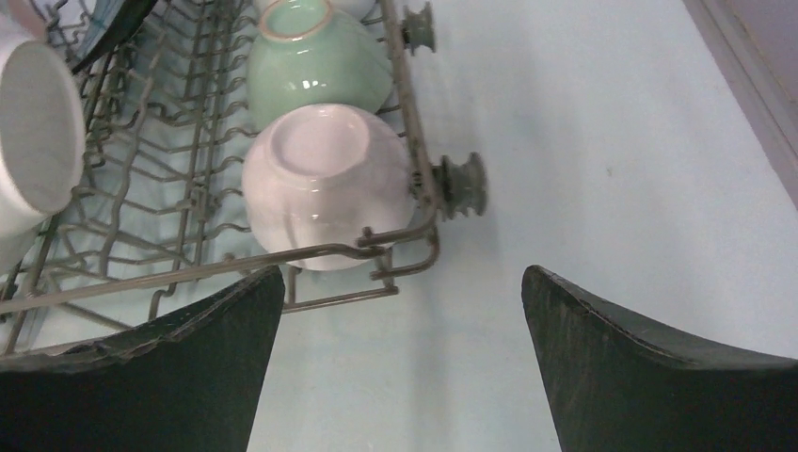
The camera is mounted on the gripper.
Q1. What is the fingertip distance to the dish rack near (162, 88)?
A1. Approx. 32.0 centimeters.

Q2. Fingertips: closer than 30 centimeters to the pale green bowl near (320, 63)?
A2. Yes.

